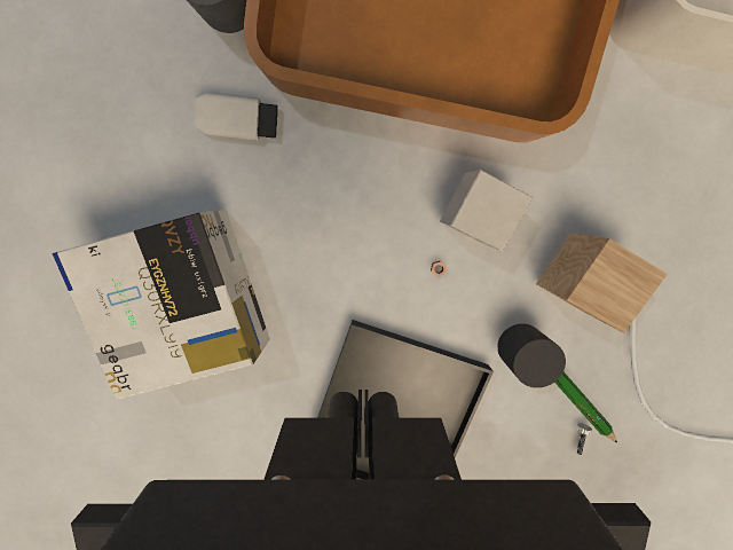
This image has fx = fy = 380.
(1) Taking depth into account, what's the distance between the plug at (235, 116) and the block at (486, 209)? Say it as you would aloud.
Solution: seventeen centimetres
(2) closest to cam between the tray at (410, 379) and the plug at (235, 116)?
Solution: the plug
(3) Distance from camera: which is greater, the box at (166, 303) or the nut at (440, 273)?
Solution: the nut
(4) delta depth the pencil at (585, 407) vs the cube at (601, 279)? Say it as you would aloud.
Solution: five centimetres
